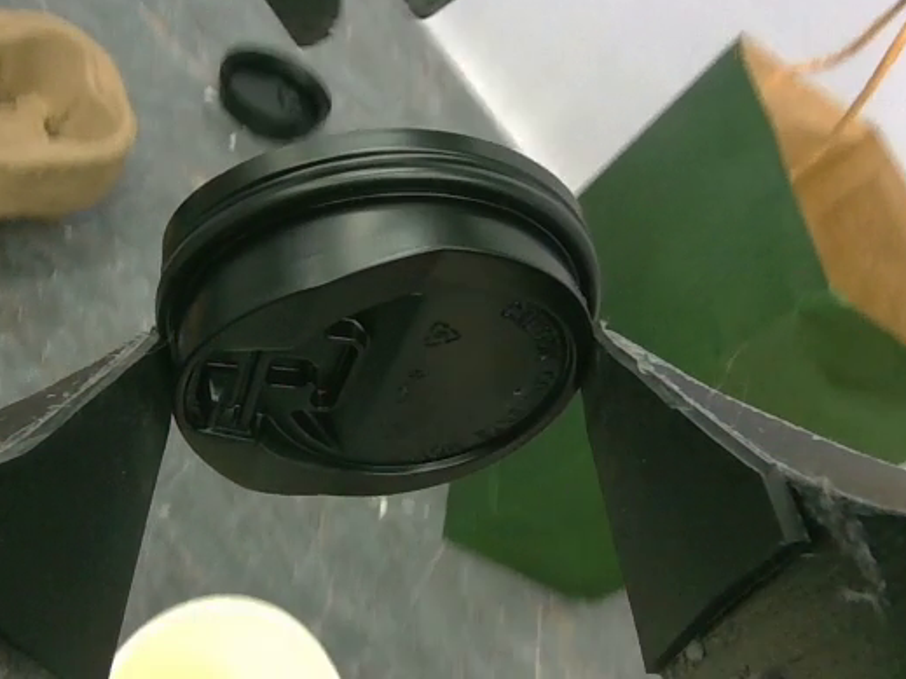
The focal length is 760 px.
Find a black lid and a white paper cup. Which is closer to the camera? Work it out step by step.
Black lid: pixel (379, 287), depth ~ 11.4 cm
White paper cup: pixel (226, 636), depth ~ 25.2 cm
Depths: 11.4 < 25.2
Answer: black lid
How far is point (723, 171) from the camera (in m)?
0.368
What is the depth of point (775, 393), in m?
0.313
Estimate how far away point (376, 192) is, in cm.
11.4
